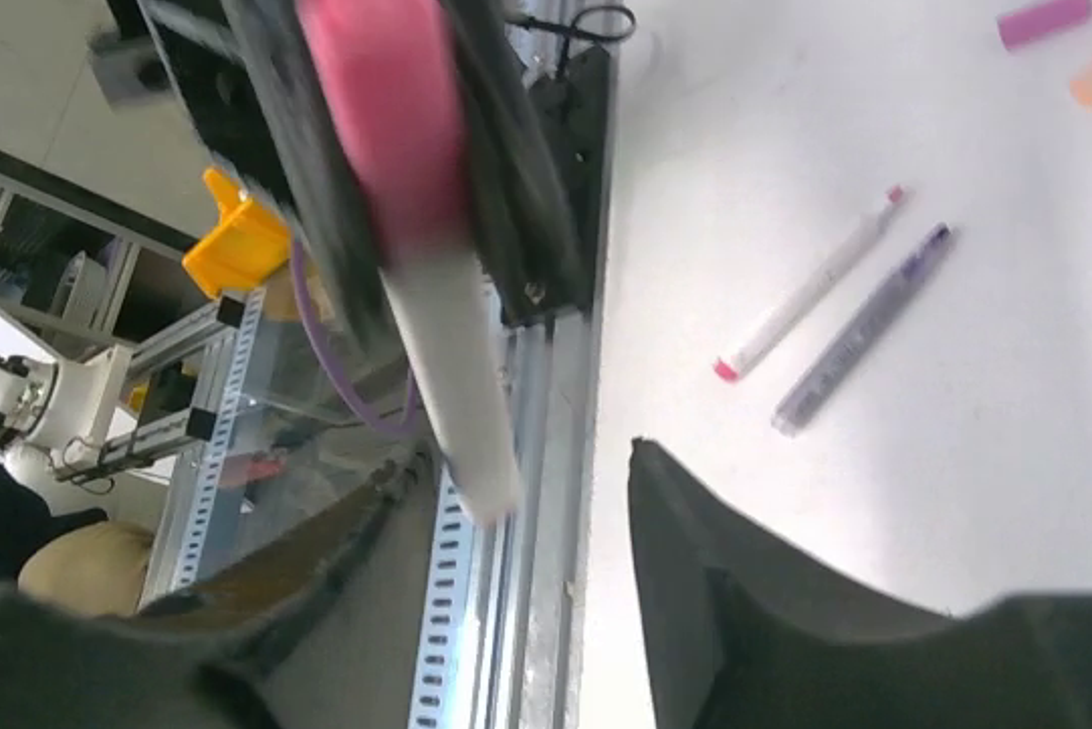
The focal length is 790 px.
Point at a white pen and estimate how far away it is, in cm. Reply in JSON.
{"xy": [735, 364], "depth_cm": 35.8}
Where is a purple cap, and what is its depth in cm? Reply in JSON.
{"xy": [1064, 11], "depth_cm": 31.0}
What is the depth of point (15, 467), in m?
1.01
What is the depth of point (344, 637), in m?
0.08
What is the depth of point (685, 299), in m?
0.40
